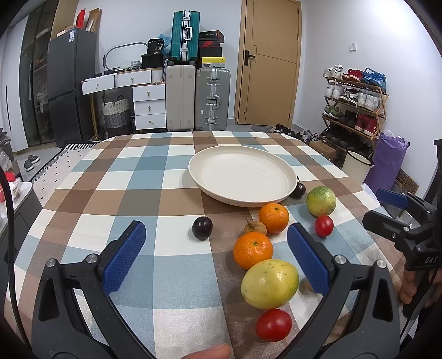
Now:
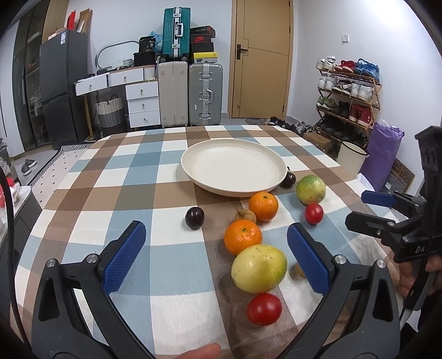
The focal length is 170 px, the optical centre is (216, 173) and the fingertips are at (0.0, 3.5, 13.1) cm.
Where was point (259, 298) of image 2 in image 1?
[269, 314]
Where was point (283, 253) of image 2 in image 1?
[295, 268]
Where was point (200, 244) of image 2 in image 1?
[208, 256]
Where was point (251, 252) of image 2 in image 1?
[263, 268]
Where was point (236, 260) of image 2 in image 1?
[247, 275]
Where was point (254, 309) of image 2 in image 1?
[264, 325]
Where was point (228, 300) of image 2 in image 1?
[235, 314]
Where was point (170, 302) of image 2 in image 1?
[174, 315]
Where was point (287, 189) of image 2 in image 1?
[297, 200]
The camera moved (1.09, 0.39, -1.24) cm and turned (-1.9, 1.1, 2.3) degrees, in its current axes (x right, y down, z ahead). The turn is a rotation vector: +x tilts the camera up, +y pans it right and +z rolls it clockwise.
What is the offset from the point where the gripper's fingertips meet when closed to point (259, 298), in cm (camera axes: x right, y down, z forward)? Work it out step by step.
Match in image 1: (269, 314)
Lens distortion: too large to triangulate
Estimated depth ≈ 13.0 cm
Right of the camera ≈ 4.2 cm
Down from the camera ≈ 12.4 cm
From the fingertips = (right, down, depth) − fingertips = (4.2, 12.4, 13.0) − (0.0, 3.5, 13.1) = (4.2, 8.9, -0.1) cm
Between the fingers? no
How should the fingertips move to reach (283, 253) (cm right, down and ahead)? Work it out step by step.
Match in image 1: (295, 268)
Lens distortion: too large to triangulate
Estimated depth ≈ 15.5 cm
Right of the camera ≈ 7.1 cm
Down from the camera ≈ 8.5 cm
From the fingertips = (right, down, depth) − fingertips = (7.1, 8.5, 15.5) − (0.0, 3.5, 13.1) = (7.1, 5.0, 2.4) cm
Between the fingers? no
